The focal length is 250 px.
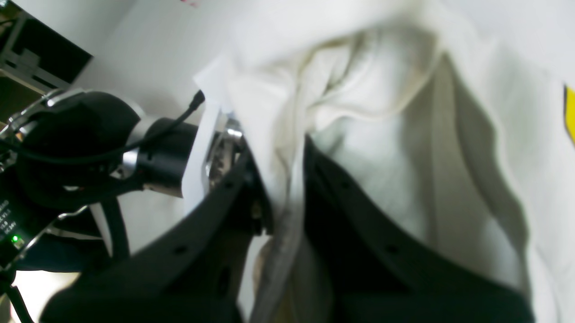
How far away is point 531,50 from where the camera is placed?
20.2 cm

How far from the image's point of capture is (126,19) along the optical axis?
1.792 ft

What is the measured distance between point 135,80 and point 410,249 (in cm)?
51.7

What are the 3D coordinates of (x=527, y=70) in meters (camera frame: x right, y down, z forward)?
(0.172, -0.066, 0.174)

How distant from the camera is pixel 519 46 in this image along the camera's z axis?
20.7cm

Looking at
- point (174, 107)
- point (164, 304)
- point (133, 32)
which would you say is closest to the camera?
point (164, 304)

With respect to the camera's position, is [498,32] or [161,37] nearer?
[498,32]

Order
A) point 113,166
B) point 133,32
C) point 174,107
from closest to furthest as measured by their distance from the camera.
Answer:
point 113,166
point 174,107
point 133,32

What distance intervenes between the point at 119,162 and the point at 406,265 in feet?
0.681

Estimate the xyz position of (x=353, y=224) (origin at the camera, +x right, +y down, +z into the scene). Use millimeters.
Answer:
(18, 17, 66)

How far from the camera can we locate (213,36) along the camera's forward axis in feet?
1.281

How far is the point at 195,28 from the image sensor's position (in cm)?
41.8

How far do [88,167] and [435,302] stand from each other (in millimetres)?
233

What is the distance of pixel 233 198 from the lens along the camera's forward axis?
0.078 meters

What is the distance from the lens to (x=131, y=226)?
0.324 m

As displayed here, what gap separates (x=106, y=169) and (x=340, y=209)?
0.643 ft

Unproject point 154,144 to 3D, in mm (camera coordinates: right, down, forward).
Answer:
(-102, -13, 187)

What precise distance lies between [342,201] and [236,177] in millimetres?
39

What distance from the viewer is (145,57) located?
45.5 centimetres

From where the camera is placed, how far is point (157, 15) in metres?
0.491

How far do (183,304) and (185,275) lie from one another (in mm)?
15

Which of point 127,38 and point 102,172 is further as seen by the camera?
point 127,38

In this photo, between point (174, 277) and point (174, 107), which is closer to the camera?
point (174, 277)
